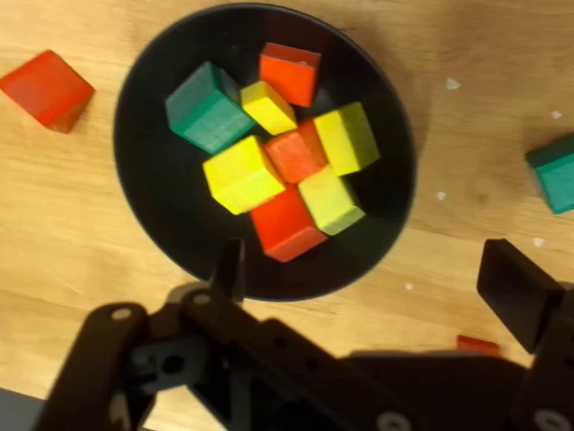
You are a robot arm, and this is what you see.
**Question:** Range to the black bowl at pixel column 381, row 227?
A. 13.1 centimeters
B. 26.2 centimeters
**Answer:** B. 26.2 centimeters

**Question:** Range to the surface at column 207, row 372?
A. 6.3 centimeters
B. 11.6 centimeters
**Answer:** B. 11.6 centimeters

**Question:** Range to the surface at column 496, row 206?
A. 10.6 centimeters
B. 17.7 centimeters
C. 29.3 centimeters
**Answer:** C. 29.3 centimeters

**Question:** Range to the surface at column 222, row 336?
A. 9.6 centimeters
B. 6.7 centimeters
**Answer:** A. 9.6 centimeters

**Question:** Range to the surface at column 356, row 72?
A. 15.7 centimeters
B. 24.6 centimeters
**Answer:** B. 24.6 centimeters

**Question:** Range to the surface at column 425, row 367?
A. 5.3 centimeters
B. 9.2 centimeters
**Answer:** B. 9.2 centimeters

